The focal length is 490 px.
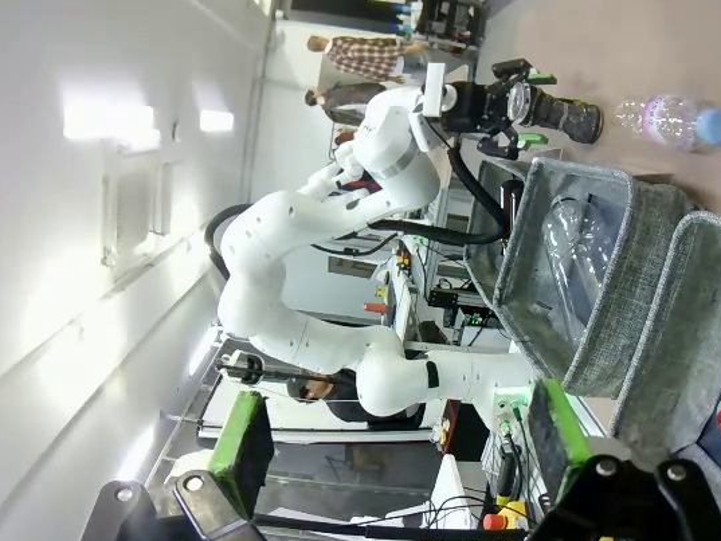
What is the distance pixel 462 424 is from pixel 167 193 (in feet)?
8.808

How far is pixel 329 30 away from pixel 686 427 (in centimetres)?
615.9

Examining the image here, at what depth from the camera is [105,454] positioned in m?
2.830

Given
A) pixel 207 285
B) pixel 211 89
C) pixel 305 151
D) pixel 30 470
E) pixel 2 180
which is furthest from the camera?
pixel 305 151

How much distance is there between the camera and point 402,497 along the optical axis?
10.977ft

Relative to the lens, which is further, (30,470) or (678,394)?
(30,470)

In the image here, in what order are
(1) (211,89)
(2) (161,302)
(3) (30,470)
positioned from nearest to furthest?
1. (3) (30,470)
2. (2) (161,302)
3. (1) (211,89)

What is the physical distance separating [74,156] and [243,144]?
10.649ft

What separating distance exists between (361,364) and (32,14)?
2128mm

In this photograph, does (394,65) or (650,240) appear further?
(394,65)

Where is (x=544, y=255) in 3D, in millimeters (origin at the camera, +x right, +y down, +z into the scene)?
(264, -21, 666)

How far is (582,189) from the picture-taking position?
2.014ft

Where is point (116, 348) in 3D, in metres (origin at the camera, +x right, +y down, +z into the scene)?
(-1.651, 0.523, 2.976)

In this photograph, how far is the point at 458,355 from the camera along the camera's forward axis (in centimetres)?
104.8

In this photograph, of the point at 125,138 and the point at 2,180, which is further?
the point at 125,138

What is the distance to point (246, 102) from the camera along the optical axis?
5.255 m

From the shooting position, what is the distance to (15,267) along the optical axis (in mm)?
1889

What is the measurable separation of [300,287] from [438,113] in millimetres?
5534

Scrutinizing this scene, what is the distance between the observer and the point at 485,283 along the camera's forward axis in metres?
0.851

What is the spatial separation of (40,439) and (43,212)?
46.86 inches

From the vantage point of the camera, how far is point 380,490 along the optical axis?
3.390 metres

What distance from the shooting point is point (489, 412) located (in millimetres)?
1032

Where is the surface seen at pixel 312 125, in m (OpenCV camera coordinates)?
(-0.593, -1.741, 5.670)
